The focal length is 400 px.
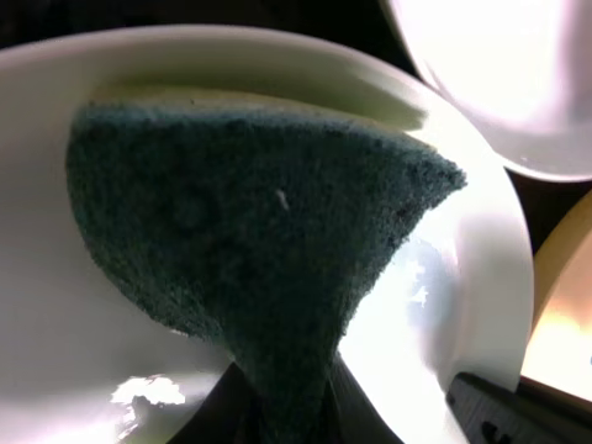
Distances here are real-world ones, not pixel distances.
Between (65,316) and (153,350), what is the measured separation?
0.078 feet

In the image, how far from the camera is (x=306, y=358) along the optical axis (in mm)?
75

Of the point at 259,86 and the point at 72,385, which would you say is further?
the point at 72,385

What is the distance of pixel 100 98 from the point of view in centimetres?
6.9

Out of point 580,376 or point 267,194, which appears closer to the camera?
point 267,194

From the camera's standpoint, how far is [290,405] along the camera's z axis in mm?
75

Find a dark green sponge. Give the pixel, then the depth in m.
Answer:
(248, 234), 0.074 m

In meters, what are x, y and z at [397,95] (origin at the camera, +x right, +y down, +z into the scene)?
(0.022, -0.027, 0.087)

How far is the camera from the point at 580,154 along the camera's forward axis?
0.383ft

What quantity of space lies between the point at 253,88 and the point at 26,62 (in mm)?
38

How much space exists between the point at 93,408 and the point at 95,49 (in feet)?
0.306

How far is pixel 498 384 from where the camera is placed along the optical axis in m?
0.126

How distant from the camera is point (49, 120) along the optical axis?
72mm

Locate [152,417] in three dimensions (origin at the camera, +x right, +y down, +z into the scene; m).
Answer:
(-0.042, 0.057, 0.115)

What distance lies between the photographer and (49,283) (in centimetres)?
9.0

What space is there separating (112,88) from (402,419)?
13.6 centimetres

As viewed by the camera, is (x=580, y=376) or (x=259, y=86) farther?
(x=580, y=376)

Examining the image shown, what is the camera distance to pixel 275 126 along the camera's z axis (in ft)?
0.234
